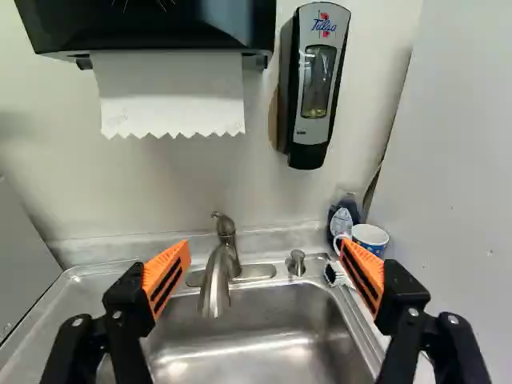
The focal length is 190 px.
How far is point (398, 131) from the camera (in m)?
0.447
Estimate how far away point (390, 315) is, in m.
0.111
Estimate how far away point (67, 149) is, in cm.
44.8
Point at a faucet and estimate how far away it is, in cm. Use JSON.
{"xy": [222, 266], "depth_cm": 33.7}
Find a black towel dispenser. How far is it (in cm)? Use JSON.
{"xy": [315, 35], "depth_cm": 33.0}
